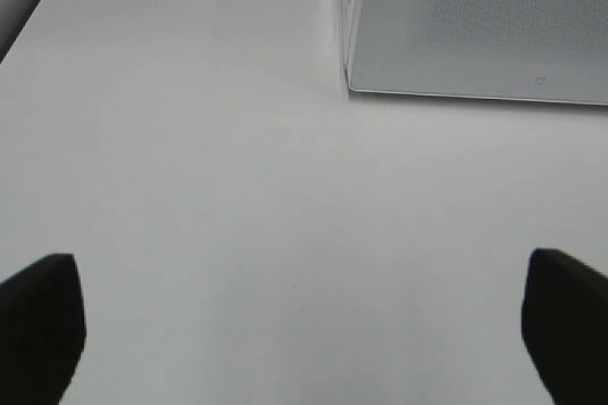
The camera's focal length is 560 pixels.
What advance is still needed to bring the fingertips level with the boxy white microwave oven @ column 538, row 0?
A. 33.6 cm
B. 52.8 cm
A.
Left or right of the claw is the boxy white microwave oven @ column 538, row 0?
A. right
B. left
A.
